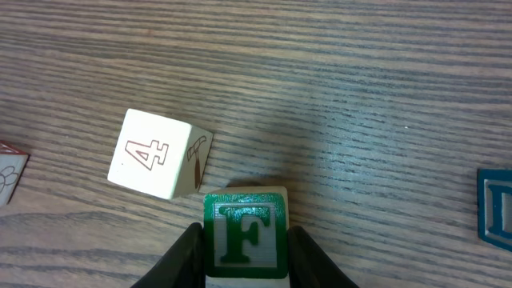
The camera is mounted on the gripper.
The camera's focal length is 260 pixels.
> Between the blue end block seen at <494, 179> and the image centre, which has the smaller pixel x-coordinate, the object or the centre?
The centre.
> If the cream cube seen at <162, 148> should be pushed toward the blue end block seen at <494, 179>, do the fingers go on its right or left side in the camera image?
Left.
